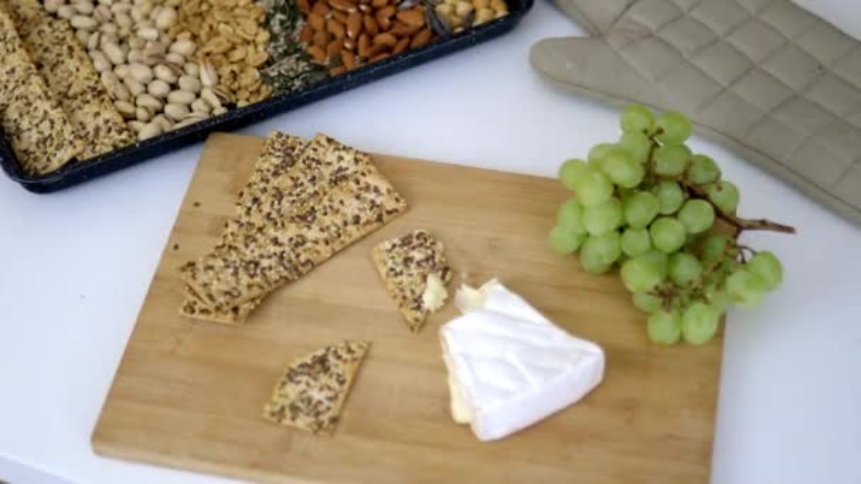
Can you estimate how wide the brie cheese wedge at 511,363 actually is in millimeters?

77 millimeters

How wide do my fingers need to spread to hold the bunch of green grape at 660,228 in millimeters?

118 millimeters

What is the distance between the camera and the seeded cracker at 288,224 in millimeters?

892 millimeters

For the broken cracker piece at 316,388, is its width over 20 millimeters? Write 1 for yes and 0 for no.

1

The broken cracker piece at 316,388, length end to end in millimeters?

67 millimeters

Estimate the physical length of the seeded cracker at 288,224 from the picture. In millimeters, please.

148 millimeters

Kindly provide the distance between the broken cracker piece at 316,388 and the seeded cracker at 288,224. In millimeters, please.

114 millimeters

